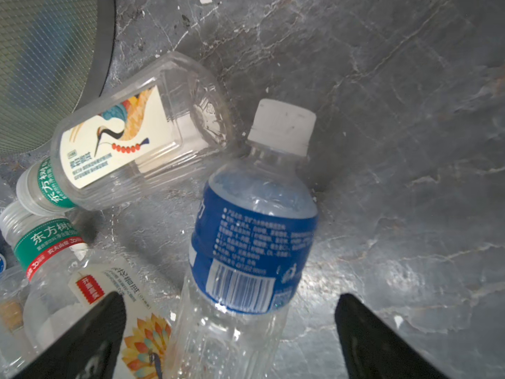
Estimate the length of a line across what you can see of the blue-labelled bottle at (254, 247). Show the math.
Physical span: about 5.5 cm
Endpoints: (194, 232), (305, 260)
Apparent span = sqrt((305 - 194)^2 + (260 - 232)^2) = 114 px
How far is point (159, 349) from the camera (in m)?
0.152
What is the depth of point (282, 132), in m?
0.109
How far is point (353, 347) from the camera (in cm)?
8.2
